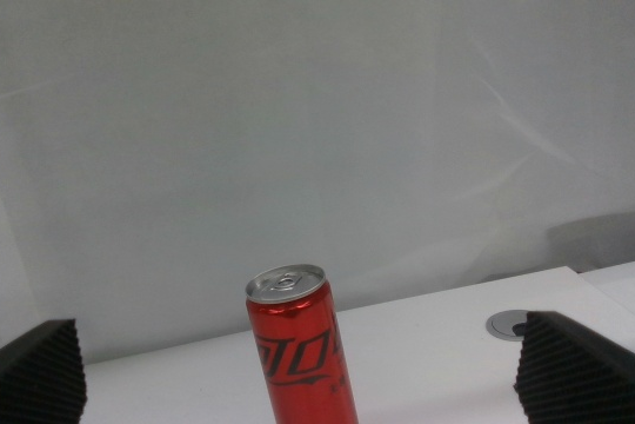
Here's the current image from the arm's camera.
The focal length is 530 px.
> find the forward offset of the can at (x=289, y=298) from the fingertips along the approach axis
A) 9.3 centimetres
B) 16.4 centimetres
B)
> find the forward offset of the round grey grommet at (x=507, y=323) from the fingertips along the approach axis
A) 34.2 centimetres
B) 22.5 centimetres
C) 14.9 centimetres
A)
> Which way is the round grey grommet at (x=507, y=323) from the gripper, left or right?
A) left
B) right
B)
